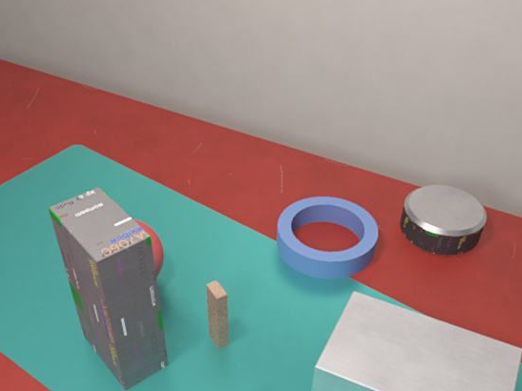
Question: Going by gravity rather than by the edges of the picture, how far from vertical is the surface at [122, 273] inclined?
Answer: 0 deg

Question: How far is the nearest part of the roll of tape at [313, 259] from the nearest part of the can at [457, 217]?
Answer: 3.4 centimetres

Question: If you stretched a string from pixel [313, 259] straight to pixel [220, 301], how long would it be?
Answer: 13.1 centimetres

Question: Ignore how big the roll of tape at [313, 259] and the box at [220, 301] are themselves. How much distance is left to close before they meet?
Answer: 11.0 centimetres

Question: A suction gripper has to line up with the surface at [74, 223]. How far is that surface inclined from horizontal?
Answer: 0 deg

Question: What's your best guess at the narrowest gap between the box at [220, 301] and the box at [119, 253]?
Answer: 4.5 centimetres

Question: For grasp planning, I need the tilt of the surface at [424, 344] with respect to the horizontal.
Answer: 0 deg

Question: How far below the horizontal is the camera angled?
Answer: 37 deg

